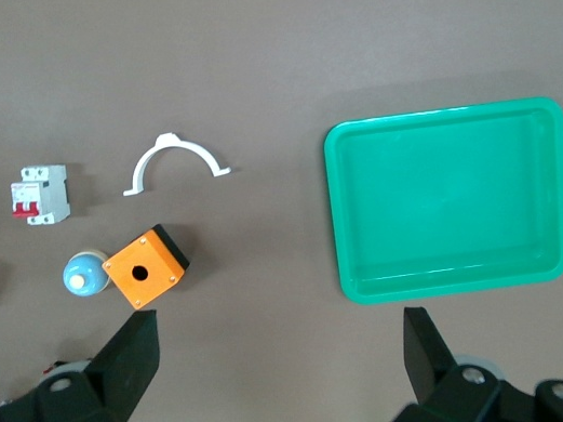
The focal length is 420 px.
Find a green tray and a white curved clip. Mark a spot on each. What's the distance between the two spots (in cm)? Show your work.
Green tray: at (448, 197), depth ≈ 60.4 cm
White curved clip: at (165, 141), depth ≈ 57.5 cm
Gap in the image plane ≈ 40.7 cm
Depth gap = 60.4 − 57.5 = 2.9 cm
Distance = √(gap in the image plane² + depth gap²) = √(40.7² + 2.9²) = 40.8 cm
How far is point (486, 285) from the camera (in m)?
0.59
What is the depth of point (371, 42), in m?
0.58
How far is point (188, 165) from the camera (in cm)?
59.5
